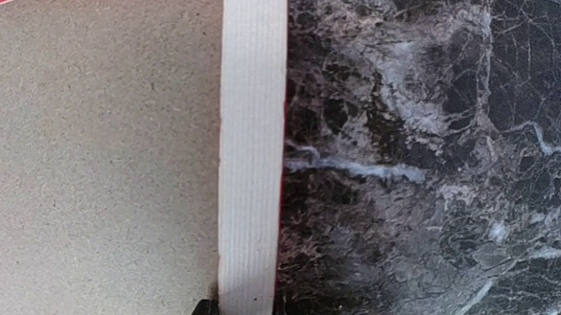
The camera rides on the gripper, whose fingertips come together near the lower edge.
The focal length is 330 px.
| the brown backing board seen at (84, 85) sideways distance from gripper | left: 5.6 cm |
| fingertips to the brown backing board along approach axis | 4.0 cm |
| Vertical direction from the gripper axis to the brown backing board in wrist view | up |
